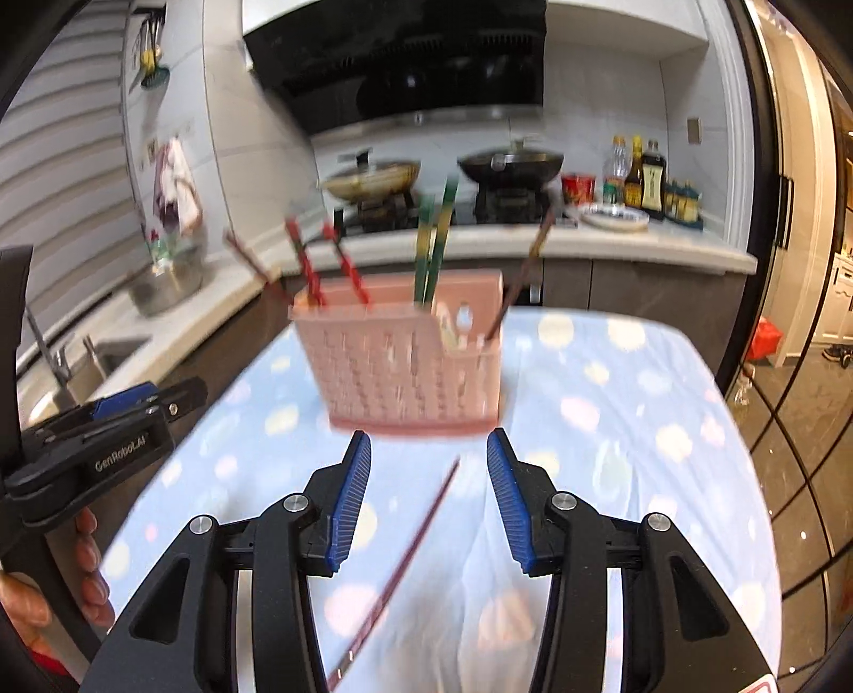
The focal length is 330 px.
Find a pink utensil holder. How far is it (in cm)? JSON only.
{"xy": [386, 373], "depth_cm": 29.2}
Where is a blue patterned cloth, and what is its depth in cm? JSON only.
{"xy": [614, 403], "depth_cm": 33.6}
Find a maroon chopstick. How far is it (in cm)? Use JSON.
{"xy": [374, 614], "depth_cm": 18.9}
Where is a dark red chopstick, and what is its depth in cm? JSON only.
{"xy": [330, 232], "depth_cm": 29.7}
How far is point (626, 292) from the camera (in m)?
0.70
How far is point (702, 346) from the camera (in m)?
0.73
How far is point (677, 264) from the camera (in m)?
0.62
